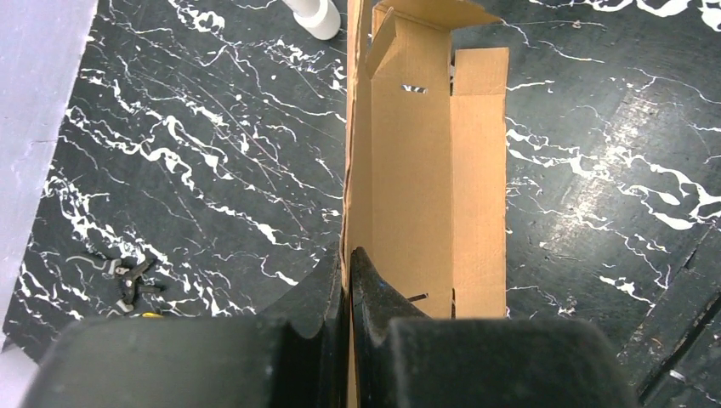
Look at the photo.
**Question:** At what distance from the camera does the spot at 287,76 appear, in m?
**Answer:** Approx. 0.393 metres

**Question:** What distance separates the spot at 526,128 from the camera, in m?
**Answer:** Approx. 0.321 metres

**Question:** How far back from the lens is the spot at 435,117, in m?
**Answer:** Approx. 0.311 metres

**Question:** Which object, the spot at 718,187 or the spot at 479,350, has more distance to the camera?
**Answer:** The spot at 718,187

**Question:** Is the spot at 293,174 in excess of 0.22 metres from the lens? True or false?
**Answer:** True

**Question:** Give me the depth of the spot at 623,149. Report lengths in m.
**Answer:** Approx. 0.299 metres

